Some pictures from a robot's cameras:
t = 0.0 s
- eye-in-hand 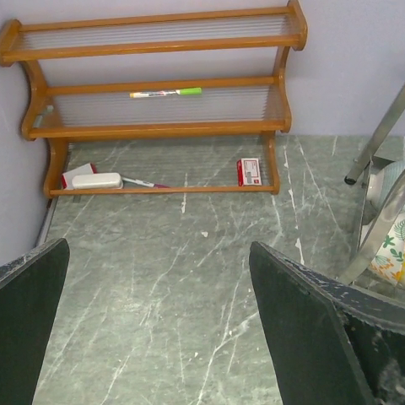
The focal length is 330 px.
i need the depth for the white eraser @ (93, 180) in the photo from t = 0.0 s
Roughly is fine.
approx. 0.70 m

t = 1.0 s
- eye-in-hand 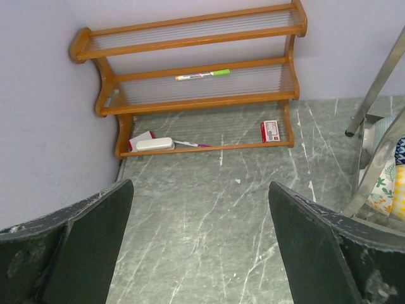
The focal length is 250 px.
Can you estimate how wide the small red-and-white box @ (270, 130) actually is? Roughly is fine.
approx. 0.05 m

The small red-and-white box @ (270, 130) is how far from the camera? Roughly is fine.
approx. 0.68 m

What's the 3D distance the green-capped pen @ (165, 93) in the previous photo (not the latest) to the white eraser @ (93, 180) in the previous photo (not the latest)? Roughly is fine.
approx. 0.23 m

